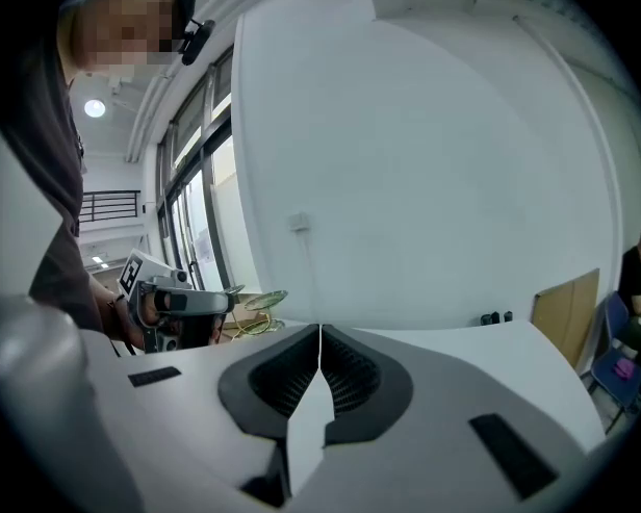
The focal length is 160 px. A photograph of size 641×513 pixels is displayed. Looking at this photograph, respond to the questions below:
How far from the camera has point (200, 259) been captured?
6.200ft

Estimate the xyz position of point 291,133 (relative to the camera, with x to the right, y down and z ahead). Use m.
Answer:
(-0.148, -0.627, 0.669)

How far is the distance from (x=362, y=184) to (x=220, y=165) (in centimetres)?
174.2

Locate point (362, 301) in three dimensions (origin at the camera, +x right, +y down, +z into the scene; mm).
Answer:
(192, 206, 692)

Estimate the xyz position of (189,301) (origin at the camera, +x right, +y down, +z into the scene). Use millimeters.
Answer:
(-154, 54, 151)

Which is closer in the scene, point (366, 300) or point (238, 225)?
point (366, 300)

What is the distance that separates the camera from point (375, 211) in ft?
1.962

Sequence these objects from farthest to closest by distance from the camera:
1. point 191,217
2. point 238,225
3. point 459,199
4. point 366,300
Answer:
point 191,217 > point 238,225 > point 366,300 > point 459,199

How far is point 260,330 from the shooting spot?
703 millimetres

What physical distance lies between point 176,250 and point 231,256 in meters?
1.827

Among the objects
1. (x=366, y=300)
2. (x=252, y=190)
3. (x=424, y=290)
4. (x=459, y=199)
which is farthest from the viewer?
(x=252, y=190)

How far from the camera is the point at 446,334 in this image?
0.404m

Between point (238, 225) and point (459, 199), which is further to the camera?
point (238, 225)

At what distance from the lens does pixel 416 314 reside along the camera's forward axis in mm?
598

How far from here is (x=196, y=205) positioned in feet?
5.673

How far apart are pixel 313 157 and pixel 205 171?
164.0 centimetres

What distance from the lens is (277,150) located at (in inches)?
28.44

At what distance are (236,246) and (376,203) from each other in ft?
4.666

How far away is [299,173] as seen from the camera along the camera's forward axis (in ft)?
2.292

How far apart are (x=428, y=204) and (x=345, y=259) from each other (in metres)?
0.405

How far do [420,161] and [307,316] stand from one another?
0.909 meters

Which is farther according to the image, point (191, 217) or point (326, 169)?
point (191, 217)

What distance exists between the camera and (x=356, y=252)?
664 millimetres
